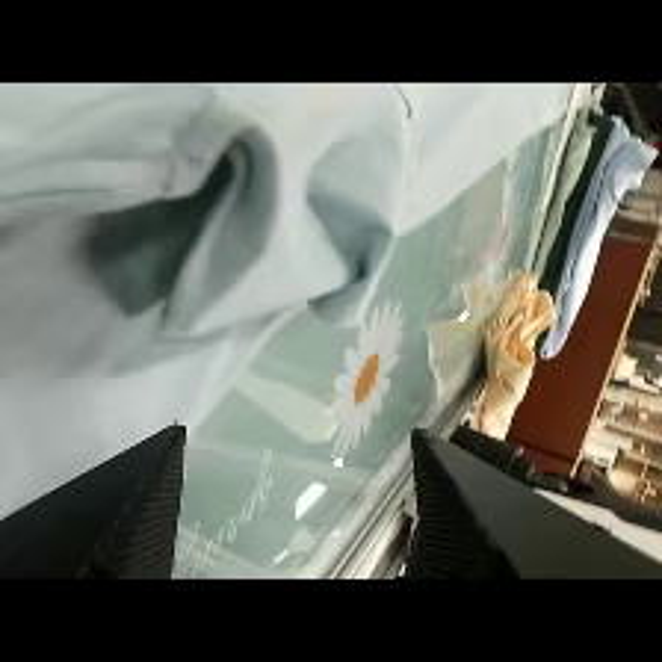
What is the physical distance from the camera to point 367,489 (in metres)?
0.600

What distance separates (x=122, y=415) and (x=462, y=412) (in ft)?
1.993

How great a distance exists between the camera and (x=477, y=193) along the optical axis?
23.86 inches

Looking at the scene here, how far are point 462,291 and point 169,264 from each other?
1.480 feet

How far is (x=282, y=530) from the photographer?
45.8cm

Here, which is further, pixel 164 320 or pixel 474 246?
pixel 474 246

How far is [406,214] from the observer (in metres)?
0.461

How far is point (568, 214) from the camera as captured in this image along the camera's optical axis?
3.261ft

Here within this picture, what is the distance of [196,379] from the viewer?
0.311 m

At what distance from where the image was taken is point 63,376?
23.7 cm

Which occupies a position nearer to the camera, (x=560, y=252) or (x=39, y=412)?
(x=39, y=412)

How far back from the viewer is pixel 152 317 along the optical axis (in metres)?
0.269

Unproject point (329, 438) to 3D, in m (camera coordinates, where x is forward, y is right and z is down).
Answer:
(0.481, 0.014, 0.066)

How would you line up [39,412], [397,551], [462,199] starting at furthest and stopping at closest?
[397,551] → [462,199] → [39,412]

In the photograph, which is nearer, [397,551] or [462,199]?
[462,199]

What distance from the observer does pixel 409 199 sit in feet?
1.508

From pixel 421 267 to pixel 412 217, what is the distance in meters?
0.069

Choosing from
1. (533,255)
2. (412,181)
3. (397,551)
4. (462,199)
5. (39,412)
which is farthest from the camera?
(533,255)

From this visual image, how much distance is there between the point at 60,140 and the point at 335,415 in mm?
309

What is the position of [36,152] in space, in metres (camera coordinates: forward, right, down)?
(0.197, -0.075, -0.053)

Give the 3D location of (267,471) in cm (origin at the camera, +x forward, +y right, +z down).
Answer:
(41.0, -2.4, 7.5)

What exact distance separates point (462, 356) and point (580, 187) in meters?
0.373

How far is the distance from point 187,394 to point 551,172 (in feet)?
2.293
